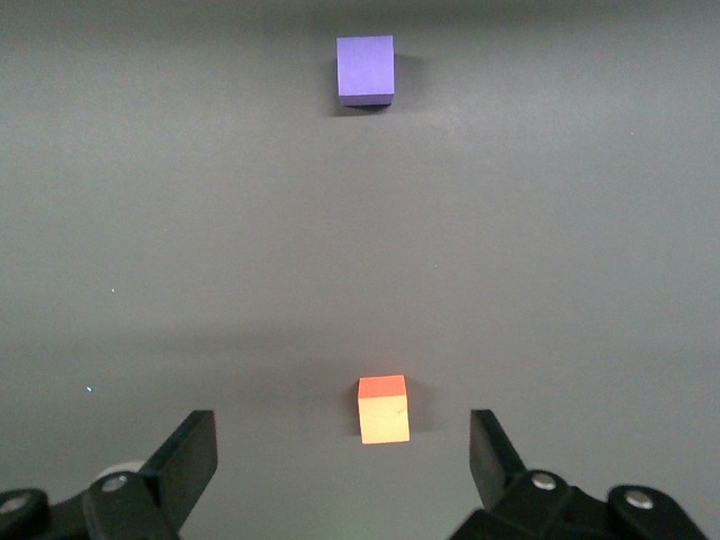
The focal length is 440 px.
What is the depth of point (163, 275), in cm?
57.6
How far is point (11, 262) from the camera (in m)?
0.578
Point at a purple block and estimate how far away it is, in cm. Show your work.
Location: (367, 70)
Opposite edges: (336, 70), (394, 70)
Apparent span = 394 - 336 = 58 px
Real span ≈ 6.2 cm
Distance = focal length * real span / apparent span = 440 * 6.2 / 58 = 47.0 cm
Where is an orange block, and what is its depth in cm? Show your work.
Location: (383, 411)
Opposite edges: (380, 375), (385, 444)
Apparent span = sqrt((385 - 380)^2 + (444 - 375)^2) = 69 px
Real span ≈ 8.7 cm
Distance = focal length * real span / apparent span = 440 * 8.7 / 69 = 55.5 cm
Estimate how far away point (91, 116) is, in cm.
54.0
